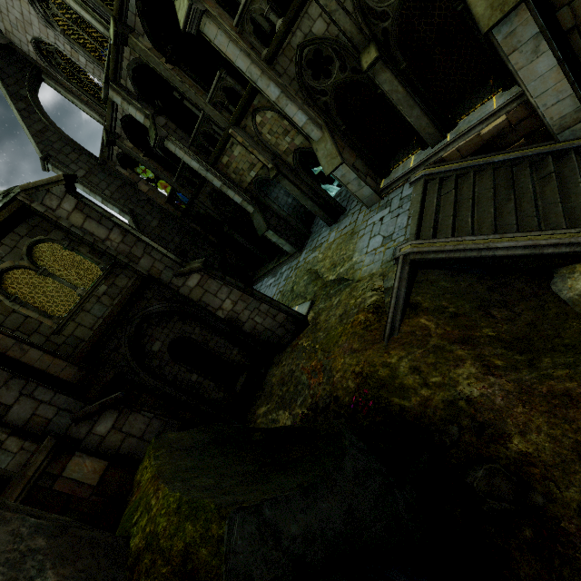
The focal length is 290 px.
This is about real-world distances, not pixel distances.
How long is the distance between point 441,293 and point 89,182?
1953 cm

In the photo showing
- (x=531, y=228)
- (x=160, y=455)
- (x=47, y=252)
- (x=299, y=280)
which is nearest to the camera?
(x=160, y=455)

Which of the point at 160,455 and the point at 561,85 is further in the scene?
the point at 561,85

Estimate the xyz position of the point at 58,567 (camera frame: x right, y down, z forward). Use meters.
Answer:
(-2.25, 2.69, 2.82)

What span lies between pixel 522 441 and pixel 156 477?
230 inches

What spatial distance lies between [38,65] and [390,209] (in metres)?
22.4

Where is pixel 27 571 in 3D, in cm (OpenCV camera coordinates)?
(-241, 258, 267)

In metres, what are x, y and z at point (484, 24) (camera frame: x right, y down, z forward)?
(4.74, -6.51, 7.10)

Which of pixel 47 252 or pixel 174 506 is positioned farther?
pixel 47 252

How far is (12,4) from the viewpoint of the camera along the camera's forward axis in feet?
49.6

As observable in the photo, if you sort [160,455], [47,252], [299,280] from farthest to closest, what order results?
[299,280] > [47,252] > [160,455]

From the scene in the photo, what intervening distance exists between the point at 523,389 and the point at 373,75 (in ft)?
32.4

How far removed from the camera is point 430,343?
6.73 meters

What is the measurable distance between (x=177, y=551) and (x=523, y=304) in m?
8.26

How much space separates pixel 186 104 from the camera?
52.0ft

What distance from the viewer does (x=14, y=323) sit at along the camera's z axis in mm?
7211

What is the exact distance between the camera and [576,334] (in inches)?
232

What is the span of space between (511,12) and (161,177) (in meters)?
16.6

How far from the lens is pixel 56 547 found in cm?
292

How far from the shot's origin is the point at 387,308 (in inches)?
319

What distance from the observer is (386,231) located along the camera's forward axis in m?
10.5

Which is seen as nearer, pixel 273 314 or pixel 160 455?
pixel 160 455

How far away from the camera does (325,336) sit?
9.12 metres
